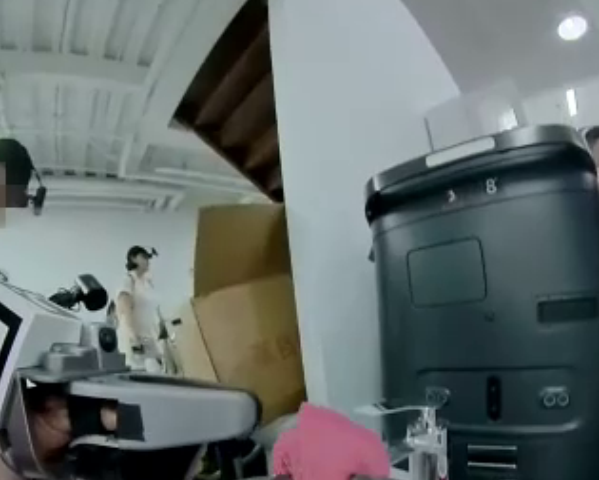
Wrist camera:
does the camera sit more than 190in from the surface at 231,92 No.
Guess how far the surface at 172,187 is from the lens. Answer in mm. ~3108mm.
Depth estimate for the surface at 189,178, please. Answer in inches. ~119.1in.
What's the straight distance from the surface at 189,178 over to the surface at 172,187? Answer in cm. ~25.0cm.
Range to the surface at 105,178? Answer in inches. ~112.2in.
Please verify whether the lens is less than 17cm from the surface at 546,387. No.
